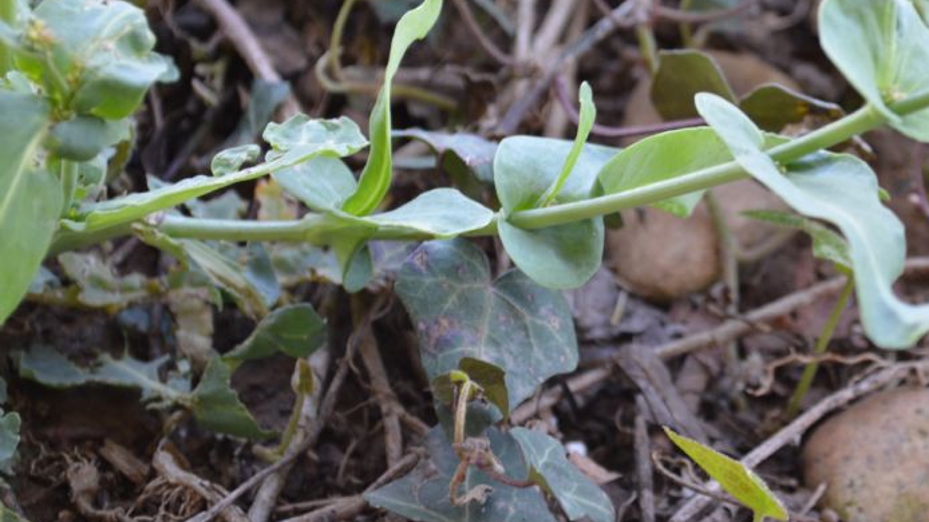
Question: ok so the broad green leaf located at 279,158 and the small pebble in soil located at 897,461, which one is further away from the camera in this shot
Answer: The small pebble in soil

